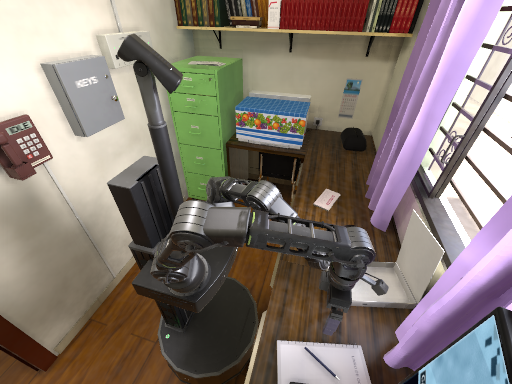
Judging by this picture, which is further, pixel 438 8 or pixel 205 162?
pixel 205 162

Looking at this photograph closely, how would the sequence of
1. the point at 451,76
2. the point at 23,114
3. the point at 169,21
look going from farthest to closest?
the point at 169,21, the point at 23,114, the point at 451,76

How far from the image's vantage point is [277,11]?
174.0 centimetres

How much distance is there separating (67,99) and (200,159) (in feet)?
3.866

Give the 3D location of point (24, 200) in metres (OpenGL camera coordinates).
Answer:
(-1.125, -0.041, -1.141)

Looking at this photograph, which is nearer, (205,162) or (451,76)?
(451,76)

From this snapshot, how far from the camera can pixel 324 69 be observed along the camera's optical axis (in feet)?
6.898

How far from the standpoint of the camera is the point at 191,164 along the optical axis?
7.697 feet

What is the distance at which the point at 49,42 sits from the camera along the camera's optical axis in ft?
3.689

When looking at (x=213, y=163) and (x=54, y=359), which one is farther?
(x=213, y=163)

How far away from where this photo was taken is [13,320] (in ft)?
3.900

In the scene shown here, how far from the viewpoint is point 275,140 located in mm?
2055

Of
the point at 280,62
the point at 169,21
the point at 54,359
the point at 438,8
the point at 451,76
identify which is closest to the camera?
the point at 451,76

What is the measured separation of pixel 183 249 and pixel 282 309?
61.5 cm

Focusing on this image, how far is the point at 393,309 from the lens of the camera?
960 mm

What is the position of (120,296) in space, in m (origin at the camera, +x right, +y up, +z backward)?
(-1.021, -0.788, -1.771)

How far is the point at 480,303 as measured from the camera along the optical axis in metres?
0.520

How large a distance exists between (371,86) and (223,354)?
231.7 centimetres

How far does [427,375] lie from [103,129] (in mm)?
1804

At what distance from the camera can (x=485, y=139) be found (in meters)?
4.151

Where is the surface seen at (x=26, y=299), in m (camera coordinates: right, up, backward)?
(-1.202, -0.563, -1.230)

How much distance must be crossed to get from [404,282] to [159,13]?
7.693 ft

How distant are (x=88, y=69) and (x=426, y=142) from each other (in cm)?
166.3
